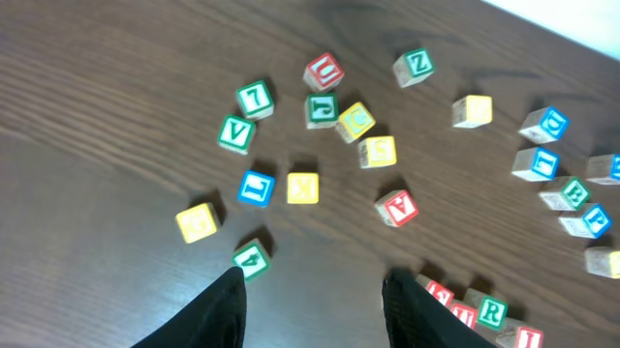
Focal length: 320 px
Input: Moving the pale yellow cube @ (x=472, y=109) which way, right or left, would make it more off-centre in the picture?
Output: Right
Input: If my eyes are on the pale-yellow-topped cube @ (x=302, y=194) and I'm where the camera is, should I glance right or left to spot the pale yellow cube @ (x=472, y=109)?
Output: Right
